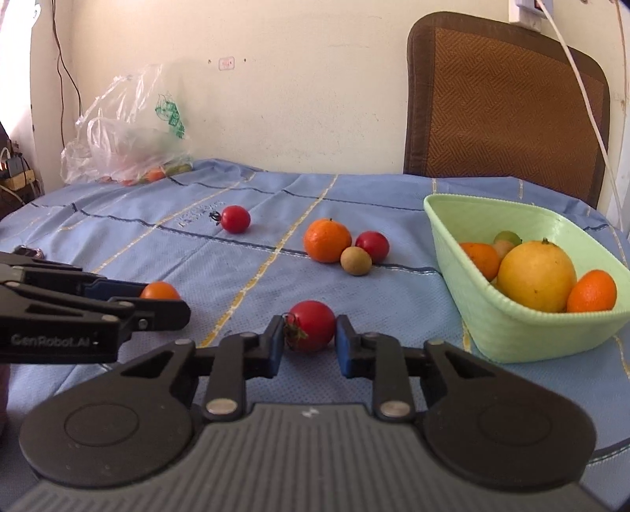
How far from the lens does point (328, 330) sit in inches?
5.31

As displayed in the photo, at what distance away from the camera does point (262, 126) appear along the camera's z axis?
0.487m

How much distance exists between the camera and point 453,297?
19.8 cm

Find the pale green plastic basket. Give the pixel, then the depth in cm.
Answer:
[512, 334], 12.0 cm

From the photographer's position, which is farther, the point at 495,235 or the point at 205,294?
the point at 495,235

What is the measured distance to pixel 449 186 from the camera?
0.371 m

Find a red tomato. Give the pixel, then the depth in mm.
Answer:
(312, 325), 133 mm

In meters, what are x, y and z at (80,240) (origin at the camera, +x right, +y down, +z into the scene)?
(-0.274, -0.015, 0.277)

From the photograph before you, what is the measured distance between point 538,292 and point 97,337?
22.7 centimetres

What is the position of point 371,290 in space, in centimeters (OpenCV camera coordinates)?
(4.6, 2.7, 20.9)

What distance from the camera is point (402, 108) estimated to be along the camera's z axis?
402 millimetres

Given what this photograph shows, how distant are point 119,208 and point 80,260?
162 millimetres

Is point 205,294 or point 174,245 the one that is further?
point 174,245

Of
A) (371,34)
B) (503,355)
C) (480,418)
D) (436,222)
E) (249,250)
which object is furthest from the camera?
(371,34)

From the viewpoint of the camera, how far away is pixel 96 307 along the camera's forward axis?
10.2 centimetres

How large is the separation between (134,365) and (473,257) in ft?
0.666

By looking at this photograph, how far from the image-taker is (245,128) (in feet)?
1.633

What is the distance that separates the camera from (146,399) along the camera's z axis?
0.053 meters

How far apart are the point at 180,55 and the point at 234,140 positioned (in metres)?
0.225
